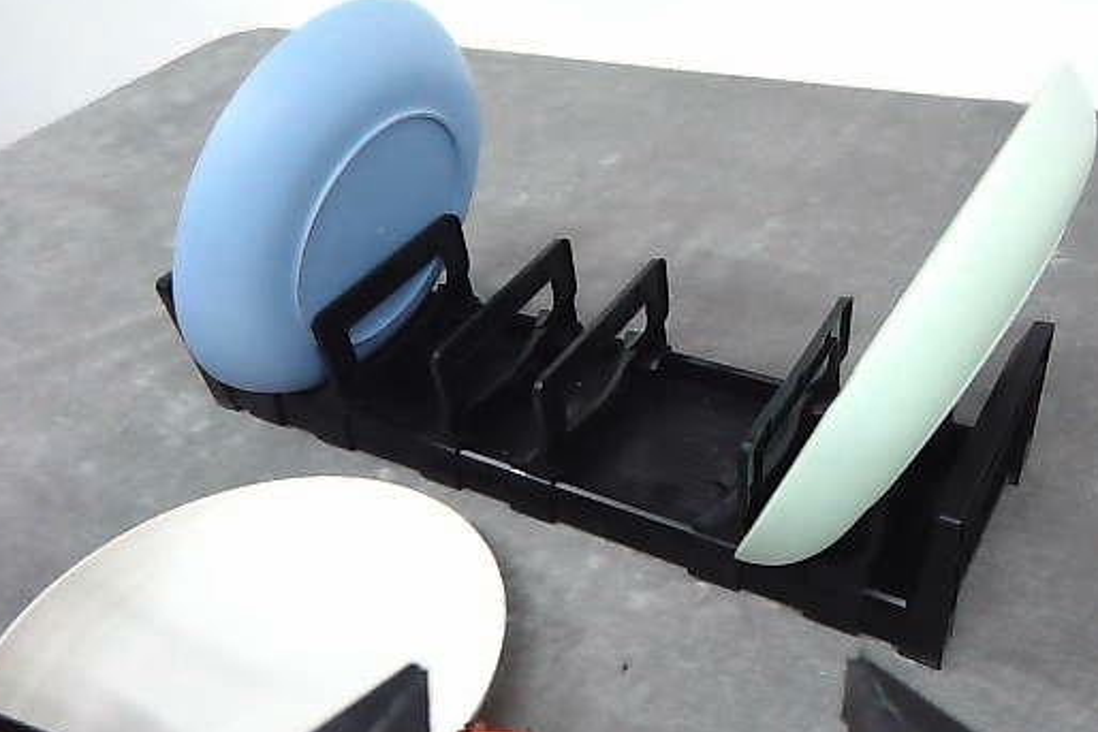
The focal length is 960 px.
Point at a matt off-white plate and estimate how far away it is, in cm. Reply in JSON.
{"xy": [983, 267], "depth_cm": 25.3}
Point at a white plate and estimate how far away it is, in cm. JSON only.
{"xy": [253, 609], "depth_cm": 41.9}
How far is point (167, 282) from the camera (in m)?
0.48
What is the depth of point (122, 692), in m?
0.40
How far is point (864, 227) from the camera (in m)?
0.58
